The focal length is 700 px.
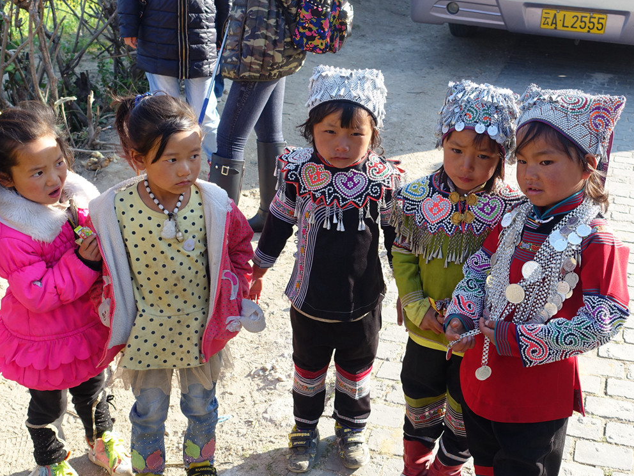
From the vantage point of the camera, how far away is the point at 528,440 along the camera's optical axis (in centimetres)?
198

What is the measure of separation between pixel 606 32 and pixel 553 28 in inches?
18.8

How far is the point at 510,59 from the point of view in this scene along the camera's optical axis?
7.71 metres

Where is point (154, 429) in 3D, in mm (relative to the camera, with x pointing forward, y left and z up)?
(2495, 569, -672)

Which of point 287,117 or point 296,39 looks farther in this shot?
point 287,117

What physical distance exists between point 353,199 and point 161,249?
656 mm

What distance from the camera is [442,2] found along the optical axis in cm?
684

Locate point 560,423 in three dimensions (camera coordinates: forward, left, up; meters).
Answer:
(2.01, -0.71, -0.54)

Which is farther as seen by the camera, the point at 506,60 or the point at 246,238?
the point at 506,60

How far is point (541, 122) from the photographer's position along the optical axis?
1.88 meters

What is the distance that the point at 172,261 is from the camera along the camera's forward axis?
230 centimetres

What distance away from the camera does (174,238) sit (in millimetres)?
2281

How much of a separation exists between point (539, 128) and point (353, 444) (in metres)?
1.44

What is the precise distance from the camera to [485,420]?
2.11 m

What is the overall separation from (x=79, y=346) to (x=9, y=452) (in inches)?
32.0

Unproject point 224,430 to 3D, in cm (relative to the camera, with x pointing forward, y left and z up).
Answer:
(294, 38, -80)

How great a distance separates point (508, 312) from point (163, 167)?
44.3 inches

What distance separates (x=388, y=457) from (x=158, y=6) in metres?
2.72

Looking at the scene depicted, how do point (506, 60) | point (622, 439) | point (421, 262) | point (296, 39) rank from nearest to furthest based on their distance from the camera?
point (421, 262)
point (622, 439)
point (296, 39)
point (506, 60)

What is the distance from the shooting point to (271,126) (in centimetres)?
419

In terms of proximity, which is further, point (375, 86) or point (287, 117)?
point (287, 117)

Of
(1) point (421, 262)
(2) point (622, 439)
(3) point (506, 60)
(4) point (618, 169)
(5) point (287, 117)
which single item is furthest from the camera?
(3) point (506, 60)

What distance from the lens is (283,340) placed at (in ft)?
11.5
